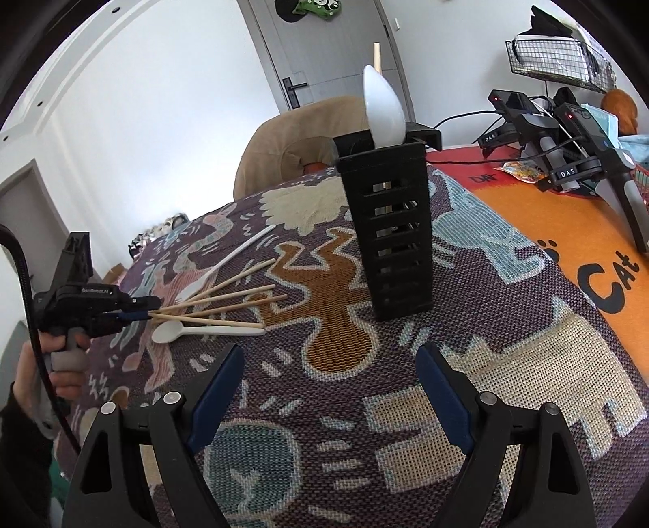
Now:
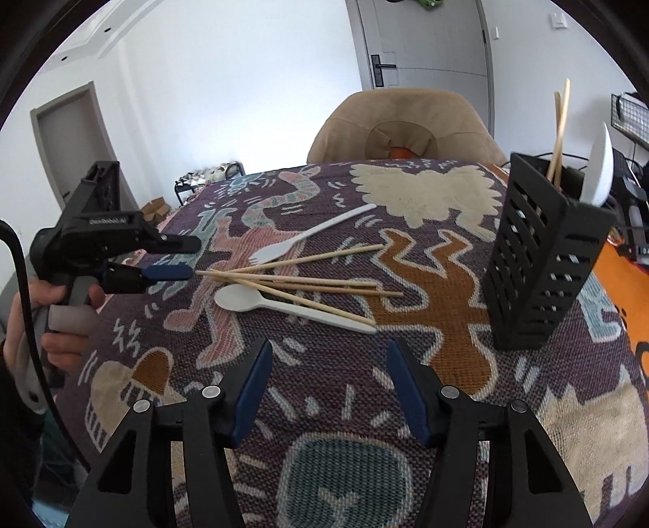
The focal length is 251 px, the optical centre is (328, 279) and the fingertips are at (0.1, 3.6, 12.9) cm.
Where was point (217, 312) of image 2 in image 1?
[156, 347]
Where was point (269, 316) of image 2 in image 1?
[190, 340]
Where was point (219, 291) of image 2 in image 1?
[155, 330]
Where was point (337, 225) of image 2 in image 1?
[242, 252]
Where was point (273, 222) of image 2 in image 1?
[194, 264]
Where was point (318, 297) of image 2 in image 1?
[224, 316]
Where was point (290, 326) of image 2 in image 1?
[204, 344]
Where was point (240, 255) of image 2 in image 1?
[170, 298]
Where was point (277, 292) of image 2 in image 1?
[195, 319]
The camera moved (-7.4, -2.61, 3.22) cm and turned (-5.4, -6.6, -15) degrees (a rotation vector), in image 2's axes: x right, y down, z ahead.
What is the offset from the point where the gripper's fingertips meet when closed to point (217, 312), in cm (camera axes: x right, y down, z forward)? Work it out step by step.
Same point in image 1: (156, 347)
Lens distortion: too large to triangulate
Depth: about 22.6 cm
Right of the camera: about -10.9 cm
Down from the camera: about 3.2 cm
From the fingertips = (right, down, depth) - fingertips = (-10.9, 3.2, 22.6) - (0.1, 3.6, 12.9) = (-11.0, -0.4, 9.7) cm
Between the fingers? no
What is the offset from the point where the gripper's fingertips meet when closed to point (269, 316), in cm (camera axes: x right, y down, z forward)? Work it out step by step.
Same point in image 1: (190, 340)
Lens distortion: too large to triangulate
Depth: about 21.2 cm
Right of the camera = (x - centre x) * depth / focal length = (269 - 328) * 21.2 / 251 = -5.0 cm
Down from the camera = (y - centre y) * depth / focal length = (316 - 279) * 21.2 / 251 = 3.1 cm
From the fingertips = (right, down, depth) - fingertips = (-5.0, 3.1, 21.2) - (0.1, 3.6, 12.9) = (-5.1, -0.5, 8.3) cm
Between the fingers? no
